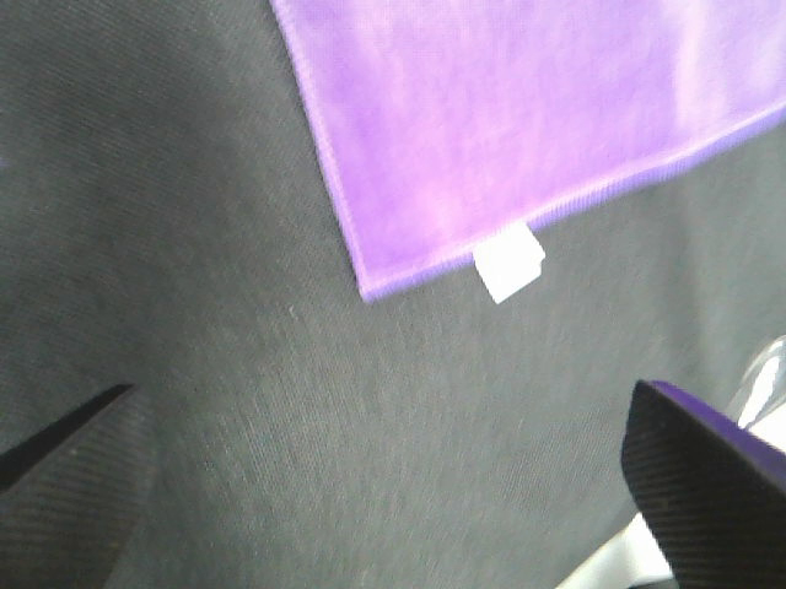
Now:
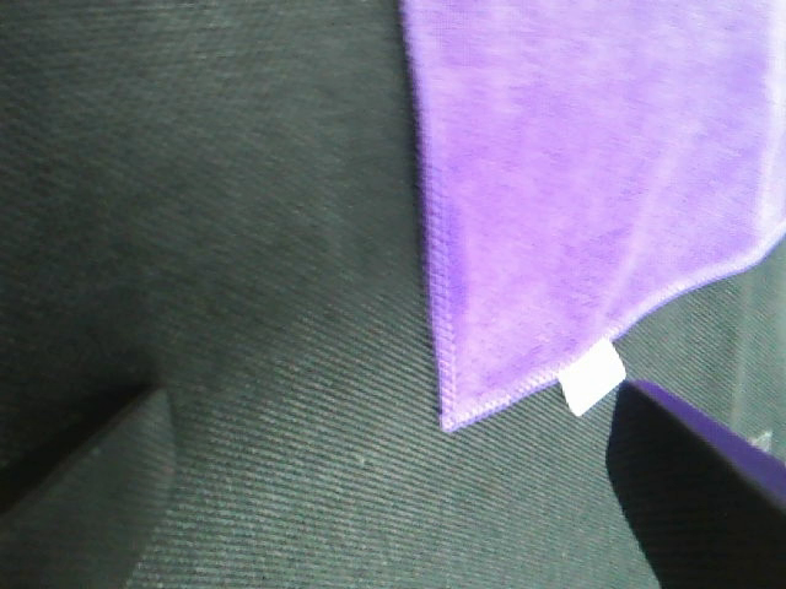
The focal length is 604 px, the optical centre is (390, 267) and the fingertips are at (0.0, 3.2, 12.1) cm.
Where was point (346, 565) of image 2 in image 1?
[293, 393]
